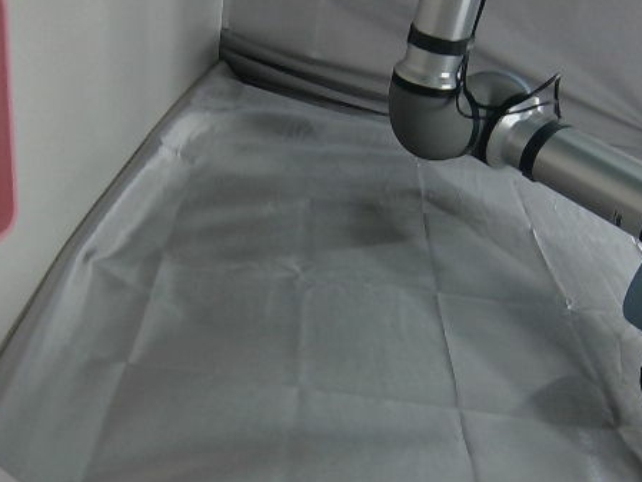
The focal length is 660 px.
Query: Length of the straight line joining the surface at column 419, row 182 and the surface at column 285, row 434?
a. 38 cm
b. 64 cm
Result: b
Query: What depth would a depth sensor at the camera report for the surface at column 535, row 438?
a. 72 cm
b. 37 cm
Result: a
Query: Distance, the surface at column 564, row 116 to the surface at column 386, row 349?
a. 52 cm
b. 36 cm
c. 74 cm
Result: c
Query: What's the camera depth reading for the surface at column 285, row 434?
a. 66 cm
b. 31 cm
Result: a
